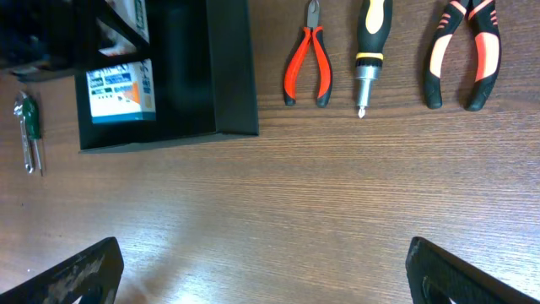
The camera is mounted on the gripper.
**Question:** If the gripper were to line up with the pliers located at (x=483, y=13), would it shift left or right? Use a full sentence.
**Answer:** For alignment with the pliers located at (x=483, y=13), the direction of travel is right.

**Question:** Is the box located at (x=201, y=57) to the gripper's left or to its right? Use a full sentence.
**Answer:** The box located at (x=201, y=57) is positioned to the gripper's left.

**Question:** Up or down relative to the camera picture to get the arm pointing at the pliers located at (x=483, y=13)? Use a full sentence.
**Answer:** For pointing at the pliers located at (x=483, y=13), the required shift in the wrist image is up.

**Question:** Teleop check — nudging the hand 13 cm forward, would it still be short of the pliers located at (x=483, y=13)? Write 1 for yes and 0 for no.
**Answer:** 1

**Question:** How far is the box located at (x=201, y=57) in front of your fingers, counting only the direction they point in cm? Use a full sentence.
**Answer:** The remaining forward travel before the fingers are even with the box located at (x=201, y=57) is 29 cm.

